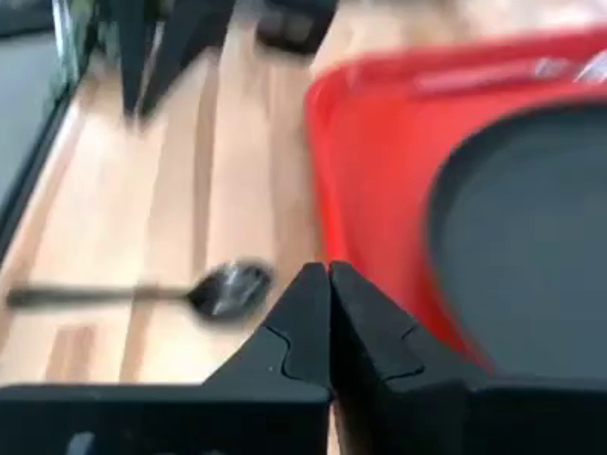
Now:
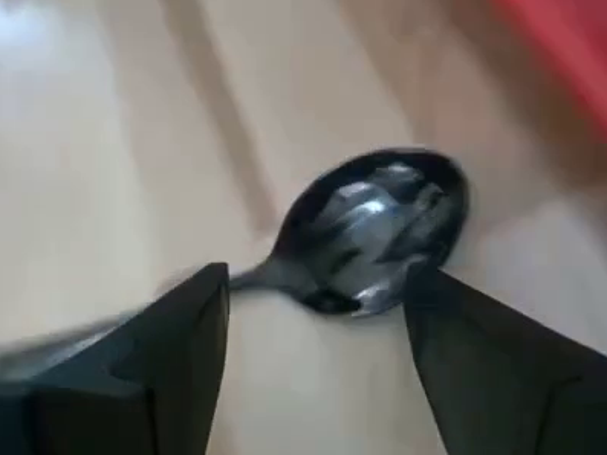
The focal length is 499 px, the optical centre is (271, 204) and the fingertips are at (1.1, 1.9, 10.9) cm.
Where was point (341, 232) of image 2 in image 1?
[221, 284]
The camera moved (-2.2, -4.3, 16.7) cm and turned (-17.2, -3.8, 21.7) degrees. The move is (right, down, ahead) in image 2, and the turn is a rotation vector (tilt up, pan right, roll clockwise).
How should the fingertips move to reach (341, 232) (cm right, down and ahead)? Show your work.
In image 1: (221, 284)
Lens distortion: small
With the camera's turn undone = (221, 284) rotated by (17.2, 3.8, -21.7) degrees = (259, 143)
Disparity in y = 143 - 232 = -89 px
Pixels from centre = 143 - 204 = -61 px
Depth = (focal length * move down - pixels from centre * move ahead) / disparity = (499 * (-4.3) - (-61) * 16.7) / (-89) = (-2145.7 - (-1018.7)) / (-89) = -1127 / (-89) = 12.7 cm
Right of the camera = (x - centre x) * depth / focal length = (341 - 271) * 12.7 / 499 = 1.8 cm
Down from the camera = (y - centre y) * depth / focal length = (232 - 204) * 12.7 / 499 = 0.7 cm
Offset = (right, down, depth) - fingertips = (1.8, 0.7, 12.7) - (1.1, 1.9, 10.9) = (0.7, -1.2, 1.8) cm
Between the fingers? no
